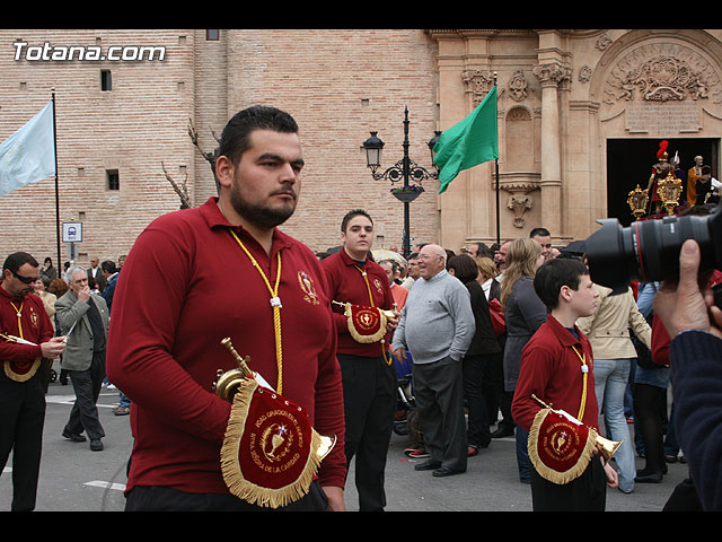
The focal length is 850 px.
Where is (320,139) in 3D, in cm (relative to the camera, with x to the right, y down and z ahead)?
(-127, -416, 2702)

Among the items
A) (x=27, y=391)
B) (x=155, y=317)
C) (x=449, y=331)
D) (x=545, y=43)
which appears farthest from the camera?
(x=545, y=43)

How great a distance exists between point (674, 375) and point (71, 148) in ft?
91.8

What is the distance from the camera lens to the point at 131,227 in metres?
27.8

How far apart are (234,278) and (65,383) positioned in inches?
545

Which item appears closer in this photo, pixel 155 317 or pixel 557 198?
pixel 155 317

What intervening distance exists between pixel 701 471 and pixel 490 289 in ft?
28.4

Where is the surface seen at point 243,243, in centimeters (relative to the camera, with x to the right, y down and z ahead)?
(-40, -9, 289)

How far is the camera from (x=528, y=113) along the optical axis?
2583cm

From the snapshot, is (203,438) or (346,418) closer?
(203,438)

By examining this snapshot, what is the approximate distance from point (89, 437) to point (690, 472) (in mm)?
8937

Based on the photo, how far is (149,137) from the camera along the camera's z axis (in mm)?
27516

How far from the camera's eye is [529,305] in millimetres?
7891

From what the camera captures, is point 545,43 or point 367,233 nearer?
point 367,233

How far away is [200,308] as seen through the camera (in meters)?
2.67

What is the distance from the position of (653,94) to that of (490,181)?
5567mm

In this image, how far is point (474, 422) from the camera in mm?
9484

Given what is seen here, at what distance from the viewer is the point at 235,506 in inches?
104

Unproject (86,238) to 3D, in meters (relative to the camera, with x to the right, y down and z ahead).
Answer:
(-8.97, -1.05, 27.84)

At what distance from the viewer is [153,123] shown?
2741cm

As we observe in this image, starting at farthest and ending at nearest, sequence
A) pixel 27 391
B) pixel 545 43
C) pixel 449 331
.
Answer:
1. pixel 545 43
2. pixel 449 331
3. pixel 27 391

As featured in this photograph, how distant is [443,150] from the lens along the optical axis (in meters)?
17.3

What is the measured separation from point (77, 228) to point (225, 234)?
66.9 ft
